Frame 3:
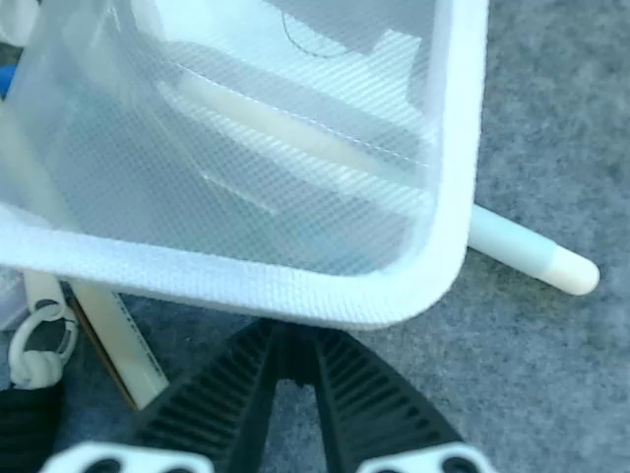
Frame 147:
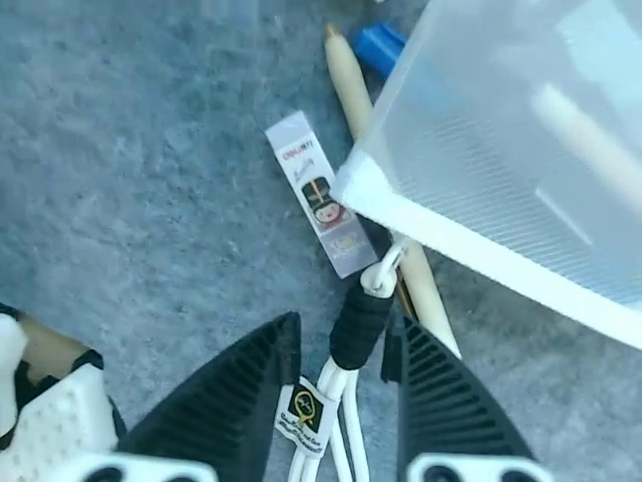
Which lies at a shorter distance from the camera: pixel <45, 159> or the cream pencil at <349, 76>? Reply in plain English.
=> Between pixel <45, 159> and the cream pencil at <349, 76>, the one closer to the camera is the cream pencil at <349, 76>.
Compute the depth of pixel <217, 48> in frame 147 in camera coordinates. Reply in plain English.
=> Relative to the camera, pixel <217, 48> in frame 147 sits at a depth of 175 mm.
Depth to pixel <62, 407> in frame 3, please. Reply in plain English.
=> The camera sees pixel <62, 407> in frame 3 at a depth of 136 mm.
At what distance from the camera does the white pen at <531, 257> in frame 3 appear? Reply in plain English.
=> The camera is separated from the white pen at <531, 257> in frame 3 by 125 mm.
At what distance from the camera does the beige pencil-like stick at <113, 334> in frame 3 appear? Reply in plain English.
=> The beige pencil-like stick at <113, 334> in frame 3 sits 134 mm from the camera.
